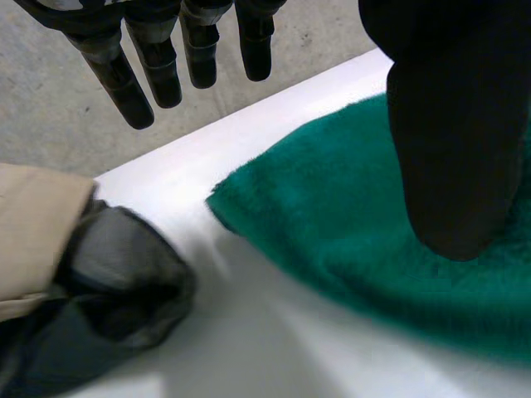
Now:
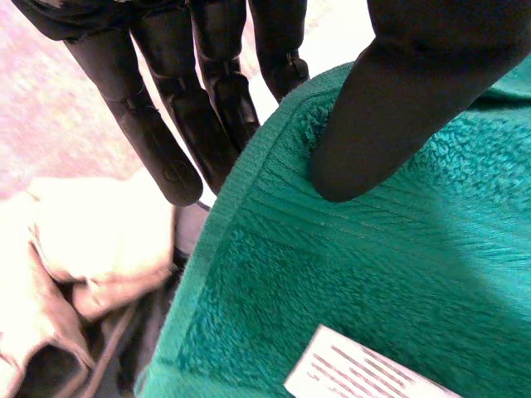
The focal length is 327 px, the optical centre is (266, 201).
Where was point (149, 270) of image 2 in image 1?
[10, 288]
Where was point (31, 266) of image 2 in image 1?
out of view
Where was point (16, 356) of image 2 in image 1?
out of view
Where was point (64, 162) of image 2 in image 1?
out of view
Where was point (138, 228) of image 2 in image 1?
[16, 223]
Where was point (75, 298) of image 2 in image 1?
out of view
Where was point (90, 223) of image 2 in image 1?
out of view
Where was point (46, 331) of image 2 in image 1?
out of view
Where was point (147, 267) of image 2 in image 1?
[7, 282]
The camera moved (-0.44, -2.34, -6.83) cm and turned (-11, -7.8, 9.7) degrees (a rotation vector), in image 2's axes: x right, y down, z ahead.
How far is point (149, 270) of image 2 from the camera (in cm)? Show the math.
Same point in image 1: (10, 288)
Lens distortion: small
Without the rotation = (10, 288) rotated by (11, 7.8, -9.7) degrees = (94, 252)
Shift in x = 94 - 149 = -55 px
Pixels from centre = 94 - 266 = -172 px
Depth = (focal length * move right - pixels from centre * move ahead) / shift = (327 * (-0.44) - (-172) * (-6.83)) / (-55) = (-143.88 - 1174.76) / (-55) = -1318.64 / (-55) = 24.0 cm
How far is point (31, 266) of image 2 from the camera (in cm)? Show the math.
Same point in image 1: out of view, so can't triangulate
Depth ≈ 24.3 cm
